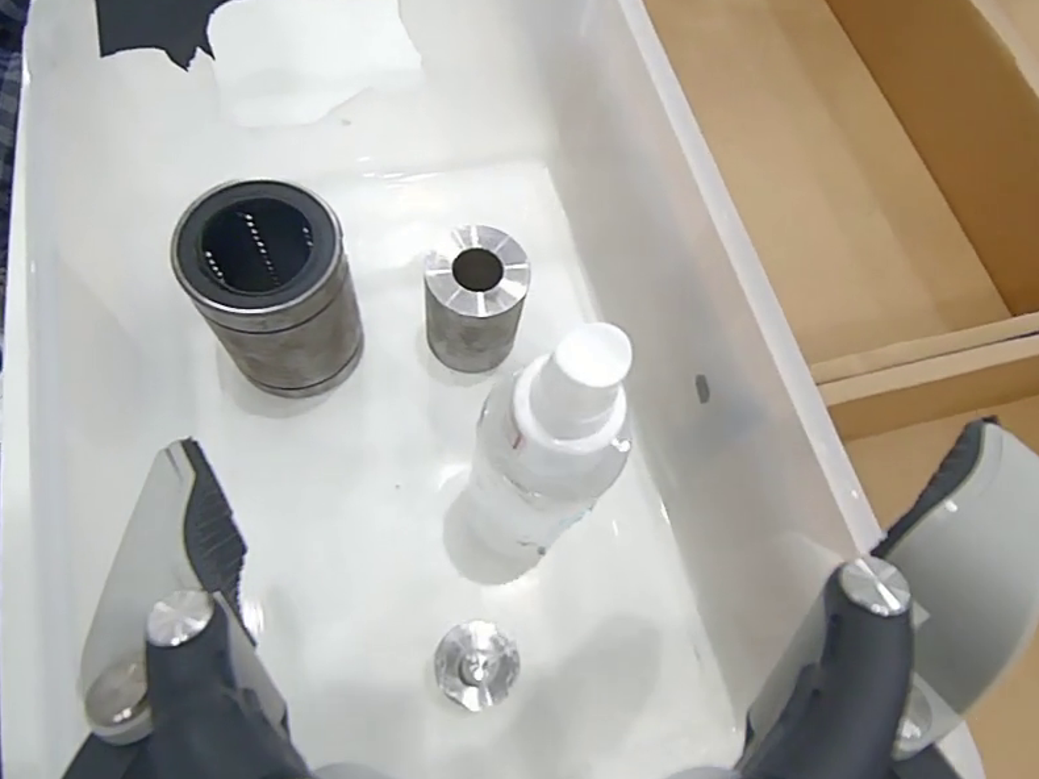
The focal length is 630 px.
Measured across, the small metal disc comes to three centimetres.
